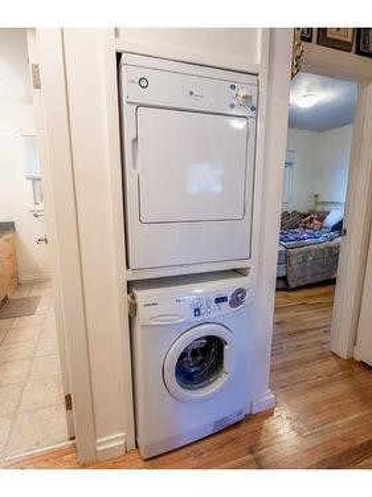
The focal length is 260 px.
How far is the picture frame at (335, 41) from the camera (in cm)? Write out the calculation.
Opposite edges: (316, 37), (354, 40)
True size ≈ 23.5 cm
Size in pixels = √((354 − 316)² + (40 − 37)²) = 38 px
Distance = focal length × true size / size in pixels = 260 × 23.5 / 38 = 160.8 cm
